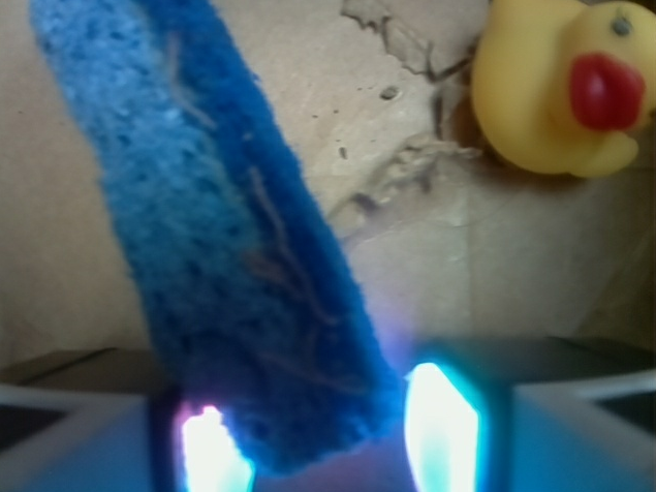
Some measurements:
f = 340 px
Input: Find the distance between the surface at (x=414, y=58) and the camera.
Output: 6.6 centimetres
Input: How far back from the lens is the surface at (x=86, y=212)?
Output: 5.8 centimetres
Input: distance from camera to the surface at (x=453, y=218)?
Output: 6.8 centimetres
Input: Length of the straight line joining the surface at (x=414, y=58) and the surface at (x=585, y=321)?
Output: 6.5 centimetres
Input: So how far away from us is the surface at (x=585, y=321) in this picture?
Output: 7.1 centimetres
